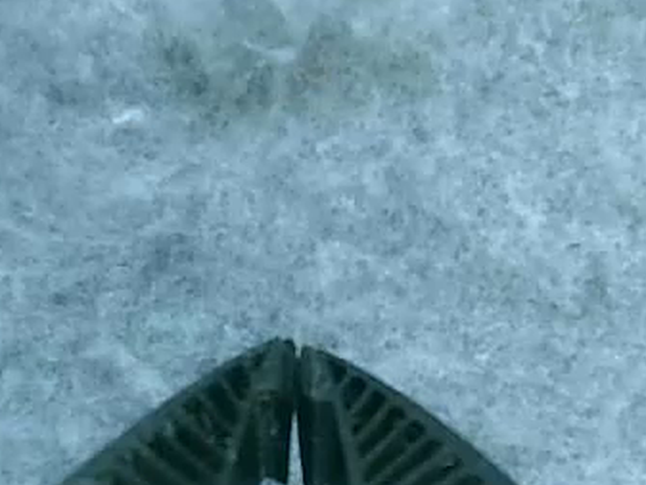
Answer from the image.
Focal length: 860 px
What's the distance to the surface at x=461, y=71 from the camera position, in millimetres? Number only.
141
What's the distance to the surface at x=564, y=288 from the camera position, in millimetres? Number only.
137
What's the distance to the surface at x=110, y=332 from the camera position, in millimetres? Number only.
138
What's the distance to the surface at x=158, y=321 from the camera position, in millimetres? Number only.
138
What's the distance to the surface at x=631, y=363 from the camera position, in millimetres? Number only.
136
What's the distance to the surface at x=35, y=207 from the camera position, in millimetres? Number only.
140
